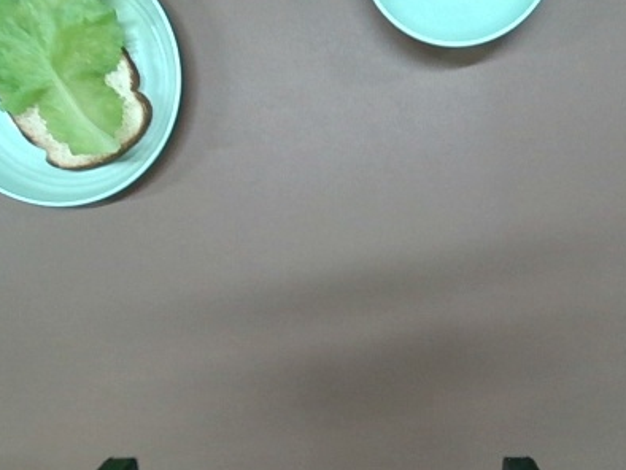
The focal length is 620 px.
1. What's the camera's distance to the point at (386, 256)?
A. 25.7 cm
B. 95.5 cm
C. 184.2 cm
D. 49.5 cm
D. 49.5 cm
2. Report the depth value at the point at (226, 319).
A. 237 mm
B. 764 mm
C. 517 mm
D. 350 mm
C. 517 mm
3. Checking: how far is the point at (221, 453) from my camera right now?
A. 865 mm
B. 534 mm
B. 534 mm
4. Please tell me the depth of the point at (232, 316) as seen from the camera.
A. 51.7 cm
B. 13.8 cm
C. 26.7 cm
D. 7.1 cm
A. 51.7 cm
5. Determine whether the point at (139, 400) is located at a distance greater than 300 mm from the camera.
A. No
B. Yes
B. Yes
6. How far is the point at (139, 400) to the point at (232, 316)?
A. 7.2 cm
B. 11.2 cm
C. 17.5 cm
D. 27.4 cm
B. 11.2 cm
